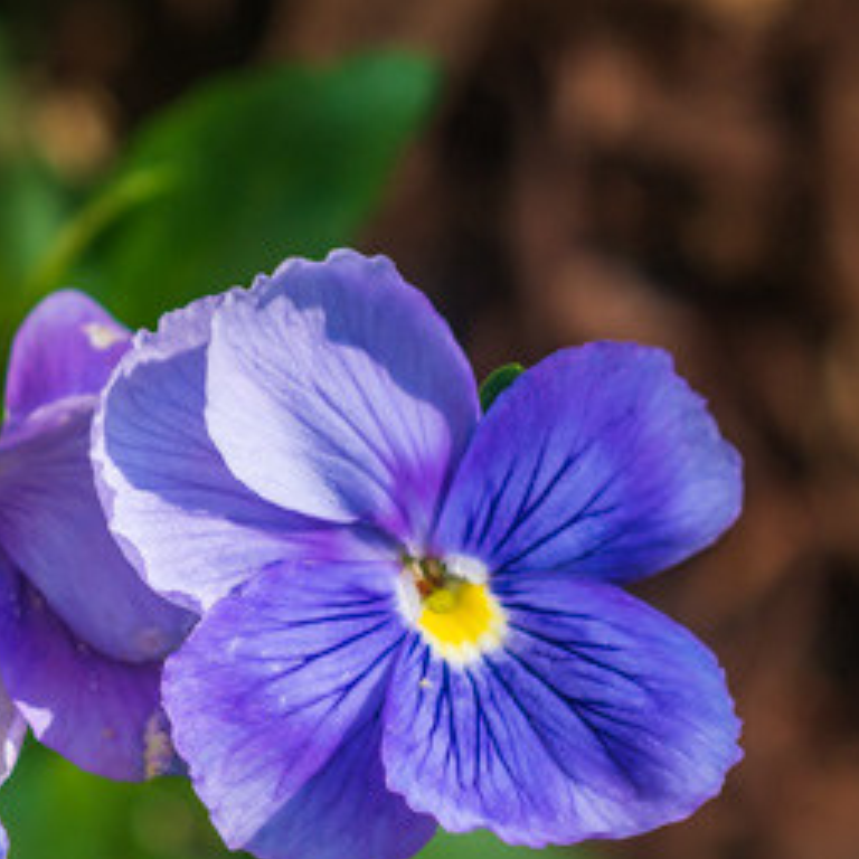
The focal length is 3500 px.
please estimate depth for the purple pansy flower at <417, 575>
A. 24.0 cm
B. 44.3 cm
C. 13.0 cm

A

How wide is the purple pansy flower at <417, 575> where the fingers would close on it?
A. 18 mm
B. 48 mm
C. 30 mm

B

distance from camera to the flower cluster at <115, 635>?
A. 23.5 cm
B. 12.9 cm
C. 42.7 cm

A

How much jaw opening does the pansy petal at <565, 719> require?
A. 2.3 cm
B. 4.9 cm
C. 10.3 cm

A

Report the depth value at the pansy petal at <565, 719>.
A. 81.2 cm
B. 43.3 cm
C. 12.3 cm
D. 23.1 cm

D

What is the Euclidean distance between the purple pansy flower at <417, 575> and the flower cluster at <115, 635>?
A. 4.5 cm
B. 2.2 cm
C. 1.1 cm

B

